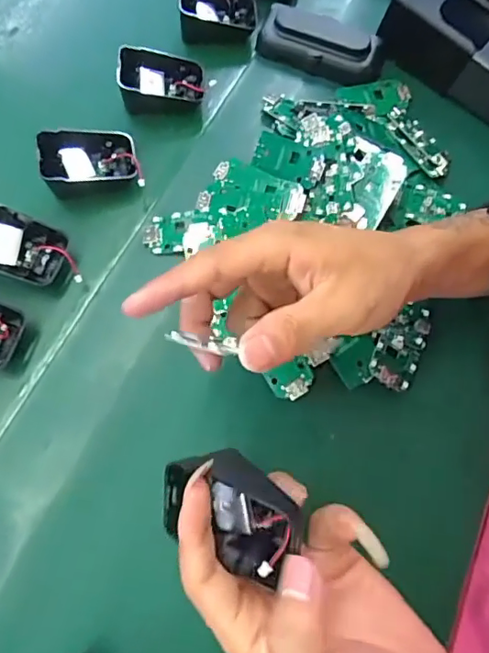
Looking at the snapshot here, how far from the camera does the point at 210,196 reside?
1.234ft

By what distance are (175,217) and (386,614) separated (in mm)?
272

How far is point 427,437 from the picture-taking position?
353 mm

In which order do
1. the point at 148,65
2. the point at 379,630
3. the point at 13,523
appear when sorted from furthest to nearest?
the point at 148,65
the point at 13,523
the point at 379,630

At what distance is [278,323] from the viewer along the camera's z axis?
9.49 inches

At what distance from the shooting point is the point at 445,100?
42.1 centimetres

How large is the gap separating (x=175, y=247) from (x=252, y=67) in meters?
0.185

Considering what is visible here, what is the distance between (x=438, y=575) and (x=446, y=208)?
253 mm

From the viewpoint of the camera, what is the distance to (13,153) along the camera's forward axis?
610mm

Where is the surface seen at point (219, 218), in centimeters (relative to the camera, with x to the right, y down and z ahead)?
(-1.8, -8.1, 36.6)

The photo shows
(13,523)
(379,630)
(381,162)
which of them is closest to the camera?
(379,630)

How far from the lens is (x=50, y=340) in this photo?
37.2 centimetres

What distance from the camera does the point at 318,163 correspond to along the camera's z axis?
1.179 ft

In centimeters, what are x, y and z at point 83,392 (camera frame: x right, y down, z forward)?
(-10.3, 3.9, 34.0)

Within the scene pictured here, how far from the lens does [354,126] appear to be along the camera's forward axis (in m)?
0.380

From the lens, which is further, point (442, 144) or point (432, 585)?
point (442, 144)

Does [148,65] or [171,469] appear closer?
[171,469]

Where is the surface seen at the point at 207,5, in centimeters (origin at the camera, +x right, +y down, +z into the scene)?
(-3.2, -28.3, 41.9)

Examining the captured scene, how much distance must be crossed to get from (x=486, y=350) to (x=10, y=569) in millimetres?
324

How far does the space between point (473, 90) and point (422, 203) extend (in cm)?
11.8

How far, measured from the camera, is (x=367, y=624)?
10.04 inches

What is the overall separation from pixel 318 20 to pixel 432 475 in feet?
1.223

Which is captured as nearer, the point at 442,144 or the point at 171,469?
the point at 171,469
